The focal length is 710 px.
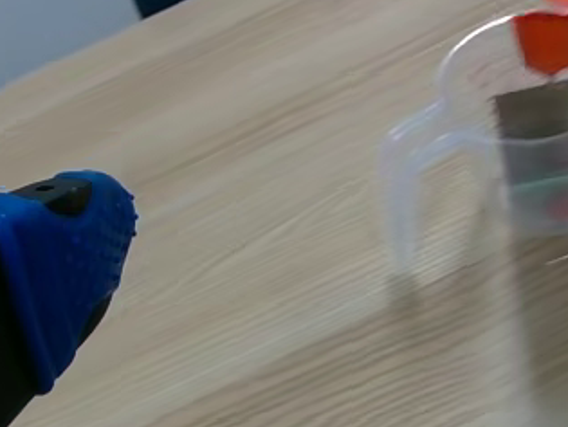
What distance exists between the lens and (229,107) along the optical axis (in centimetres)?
52.5

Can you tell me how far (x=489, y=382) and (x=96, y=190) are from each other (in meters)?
0.26

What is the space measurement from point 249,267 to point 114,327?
0.09 meters

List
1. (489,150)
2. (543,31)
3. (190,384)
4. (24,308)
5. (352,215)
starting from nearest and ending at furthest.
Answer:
(24,308) → (543,31) → (489,150) → (190,384) → (352,215)

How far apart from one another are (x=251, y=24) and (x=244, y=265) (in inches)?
9.81

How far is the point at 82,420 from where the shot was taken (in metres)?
0.40

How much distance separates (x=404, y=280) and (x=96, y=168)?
264mm

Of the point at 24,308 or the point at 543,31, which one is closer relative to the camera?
the point at 24,308

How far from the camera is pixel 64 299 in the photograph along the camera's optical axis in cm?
10.2

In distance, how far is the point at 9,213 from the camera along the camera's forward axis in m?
0.09

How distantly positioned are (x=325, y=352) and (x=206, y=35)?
332 mm

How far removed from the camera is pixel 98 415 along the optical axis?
1.289 feet

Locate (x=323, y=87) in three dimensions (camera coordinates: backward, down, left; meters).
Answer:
(-0.501, -0.090, -0.029)

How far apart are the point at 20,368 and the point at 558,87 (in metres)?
0.21

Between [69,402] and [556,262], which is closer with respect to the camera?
[556,262]

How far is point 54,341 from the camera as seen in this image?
0.10 metres

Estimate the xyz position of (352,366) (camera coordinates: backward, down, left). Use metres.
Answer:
(-0.355, 0.076, -0.035)

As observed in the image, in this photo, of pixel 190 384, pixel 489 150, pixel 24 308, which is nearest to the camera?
pixel 24 308

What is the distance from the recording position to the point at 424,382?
1.100 ft

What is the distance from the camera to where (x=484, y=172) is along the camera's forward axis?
33.8 centimetres

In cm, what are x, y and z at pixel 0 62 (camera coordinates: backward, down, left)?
(-86.3, -18.0, 33.2)

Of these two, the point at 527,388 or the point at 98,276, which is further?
the point at 527,388

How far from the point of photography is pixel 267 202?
448mm
